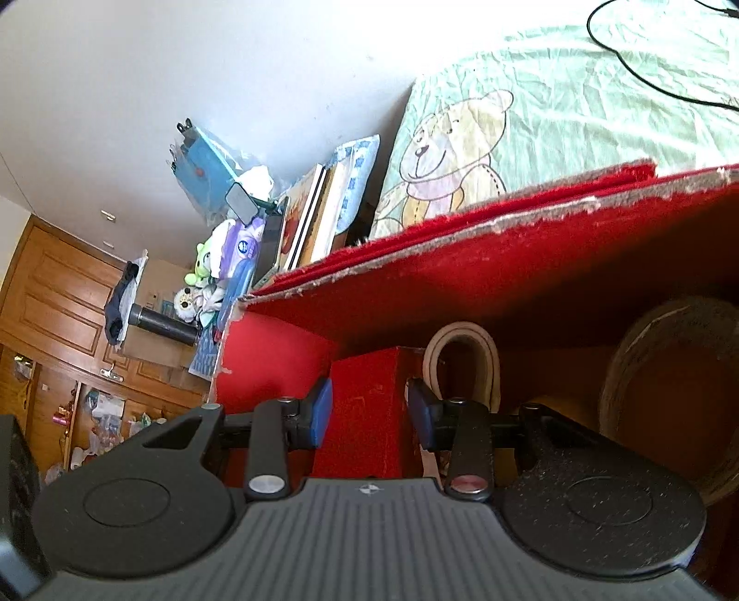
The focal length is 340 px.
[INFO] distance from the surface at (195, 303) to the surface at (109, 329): 16 inches
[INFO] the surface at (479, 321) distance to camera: 7 inches
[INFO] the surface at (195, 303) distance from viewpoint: 35 inches
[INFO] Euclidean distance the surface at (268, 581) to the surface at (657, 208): 4 inches
